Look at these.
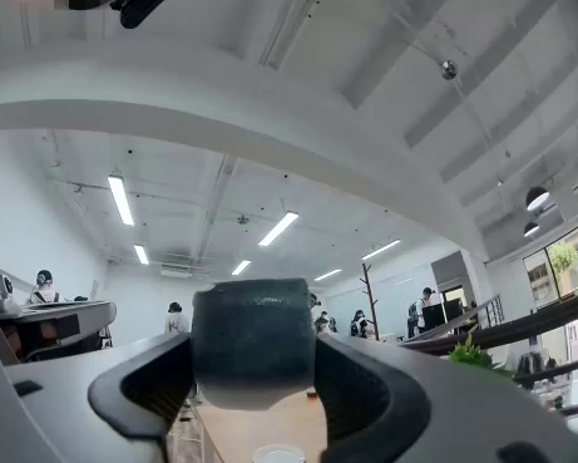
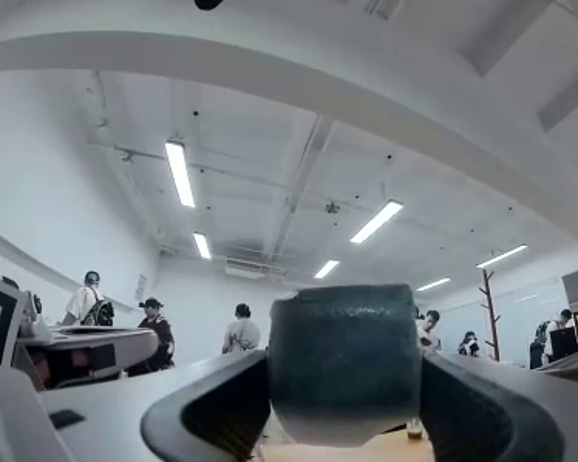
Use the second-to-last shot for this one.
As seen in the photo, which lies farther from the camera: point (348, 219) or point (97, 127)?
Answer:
Point (348, 219).
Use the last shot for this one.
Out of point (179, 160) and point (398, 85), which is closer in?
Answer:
Point (398, 85).
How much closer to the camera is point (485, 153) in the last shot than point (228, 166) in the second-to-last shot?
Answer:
1.83 m.
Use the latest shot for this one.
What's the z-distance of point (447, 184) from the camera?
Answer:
3.20 m.
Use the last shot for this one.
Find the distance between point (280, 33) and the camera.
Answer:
0.98 m.
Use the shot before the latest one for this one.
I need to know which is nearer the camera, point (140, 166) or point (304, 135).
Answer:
Point (304, 135).
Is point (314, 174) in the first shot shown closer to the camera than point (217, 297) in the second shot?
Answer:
Yes.
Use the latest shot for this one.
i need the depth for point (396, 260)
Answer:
5.90 m.
